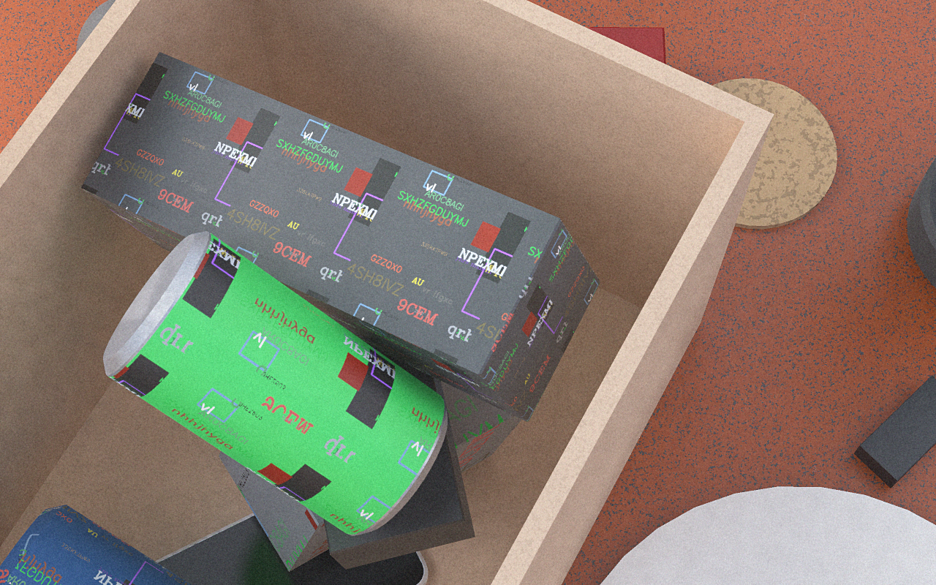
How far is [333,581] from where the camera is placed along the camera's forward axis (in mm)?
773

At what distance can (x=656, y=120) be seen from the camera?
669mm

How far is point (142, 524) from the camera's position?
793mm

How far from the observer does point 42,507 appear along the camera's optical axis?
0.80 m

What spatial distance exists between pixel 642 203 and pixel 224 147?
0.20 m

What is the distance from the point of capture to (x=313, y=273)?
0.62 meters

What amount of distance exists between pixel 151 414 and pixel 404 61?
0.23m

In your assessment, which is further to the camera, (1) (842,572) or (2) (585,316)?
(2) (585,316)

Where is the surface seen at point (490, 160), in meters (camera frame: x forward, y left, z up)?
(0.781, -0.011, 0.065)

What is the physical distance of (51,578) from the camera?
680 millimetres

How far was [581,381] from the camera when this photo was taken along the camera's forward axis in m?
0.82

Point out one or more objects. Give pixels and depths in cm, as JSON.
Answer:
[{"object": "can", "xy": [277, 385], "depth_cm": 58.7}, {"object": "box", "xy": [353, 230], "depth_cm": 62.4}]

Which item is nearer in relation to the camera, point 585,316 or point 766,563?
point 766,563

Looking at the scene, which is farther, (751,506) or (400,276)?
(751,506)

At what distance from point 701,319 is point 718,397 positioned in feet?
0.14

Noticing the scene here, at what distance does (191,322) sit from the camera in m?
0.57

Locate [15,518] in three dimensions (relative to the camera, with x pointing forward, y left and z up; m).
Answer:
(0.790, 0.224, -0.112)

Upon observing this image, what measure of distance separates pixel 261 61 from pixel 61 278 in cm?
16.6
